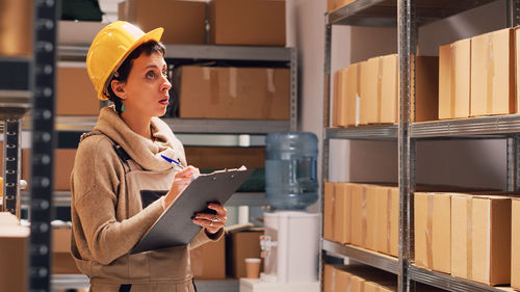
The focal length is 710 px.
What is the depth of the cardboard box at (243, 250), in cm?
506.2
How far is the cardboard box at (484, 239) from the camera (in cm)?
256.6
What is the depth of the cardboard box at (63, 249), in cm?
476.2
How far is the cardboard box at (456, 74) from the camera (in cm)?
287.9
